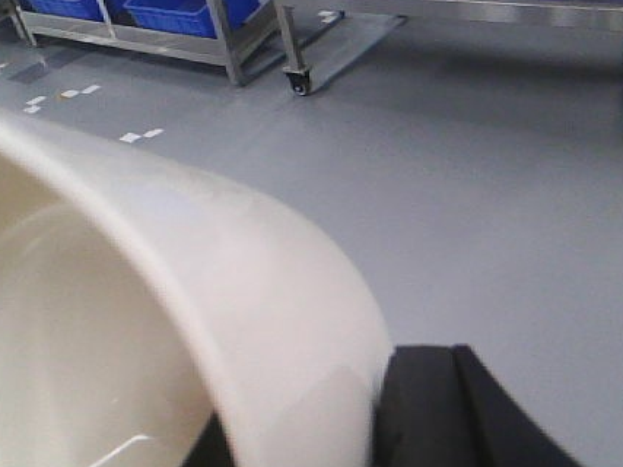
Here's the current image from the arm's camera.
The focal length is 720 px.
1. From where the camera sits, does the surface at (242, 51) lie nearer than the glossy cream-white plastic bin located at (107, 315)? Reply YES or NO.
NO
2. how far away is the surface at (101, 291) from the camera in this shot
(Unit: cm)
Approximately 16.7 cm
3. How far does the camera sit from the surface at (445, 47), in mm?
Approximately 2526 mm
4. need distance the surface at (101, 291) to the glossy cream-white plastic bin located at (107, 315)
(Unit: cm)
Approximately 0.6 cm
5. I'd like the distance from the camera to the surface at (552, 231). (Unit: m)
Approximately 1.660 m
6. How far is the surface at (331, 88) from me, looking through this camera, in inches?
Approximately 96.4 in
